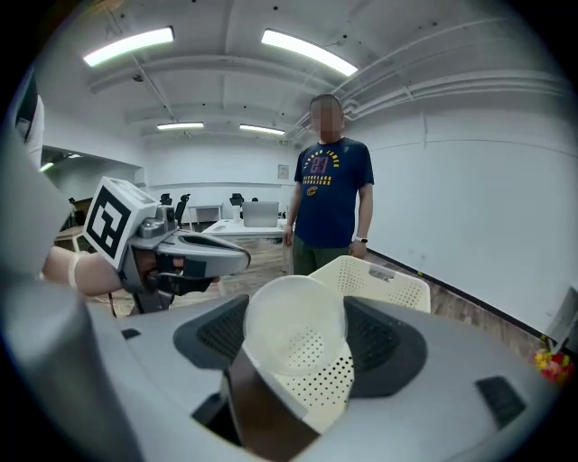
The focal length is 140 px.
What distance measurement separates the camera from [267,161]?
4506mm

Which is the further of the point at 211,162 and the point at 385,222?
the point at 211,162

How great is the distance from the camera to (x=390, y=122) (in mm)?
1821

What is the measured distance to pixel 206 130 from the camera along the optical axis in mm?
3158

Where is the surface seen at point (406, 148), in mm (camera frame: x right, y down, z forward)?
(1852, -1375, 1694)

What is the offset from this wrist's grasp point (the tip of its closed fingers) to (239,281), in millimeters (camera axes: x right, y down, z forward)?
(-709, 605, 1499)

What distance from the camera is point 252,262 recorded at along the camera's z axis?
84.32 inches

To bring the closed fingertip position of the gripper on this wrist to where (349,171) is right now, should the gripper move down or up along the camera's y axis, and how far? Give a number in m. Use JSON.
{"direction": "up", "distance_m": 0.341}

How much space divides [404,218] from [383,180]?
0.802 meters

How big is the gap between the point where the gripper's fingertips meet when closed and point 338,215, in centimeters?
61.8

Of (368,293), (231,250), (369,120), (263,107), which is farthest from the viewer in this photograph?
(263,107)

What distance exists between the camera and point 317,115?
562mm

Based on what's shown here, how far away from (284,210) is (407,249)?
13.994ft

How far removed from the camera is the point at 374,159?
90.78 inches

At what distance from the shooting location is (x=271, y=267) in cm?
201.0

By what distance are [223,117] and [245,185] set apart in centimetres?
223.0

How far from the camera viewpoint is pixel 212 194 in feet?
13.413

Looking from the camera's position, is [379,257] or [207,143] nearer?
[379,257]

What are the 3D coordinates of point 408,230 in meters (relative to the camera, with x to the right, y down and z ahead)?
(1.853, 0.001, 1.870)

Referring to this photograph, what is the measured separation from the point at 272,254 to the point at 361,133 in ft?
10.501

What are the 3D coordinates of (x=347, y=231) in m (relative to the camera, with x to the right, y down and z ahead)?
(0.270, 0.005, 0.693)

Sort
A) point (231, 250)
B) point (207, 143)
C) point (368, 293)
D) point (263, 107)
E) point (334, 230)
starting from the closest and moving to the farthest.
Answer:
point (231, 250) < point (368, 293) < point (334, 230) < point (263, 107) < point (207, 143)

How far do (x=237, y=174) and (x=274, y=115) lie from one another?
2.220 meters

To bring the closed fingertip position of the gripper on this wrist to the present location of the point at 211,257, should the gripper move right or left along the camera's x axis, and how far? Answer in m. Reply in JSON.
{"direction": "left", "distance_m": 0.083}

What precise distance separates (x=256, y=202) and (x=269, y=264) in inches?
46.15

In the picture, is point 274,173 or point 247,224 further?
point 274,173

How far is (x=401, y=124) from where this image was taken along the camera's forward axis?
1651 millimetres
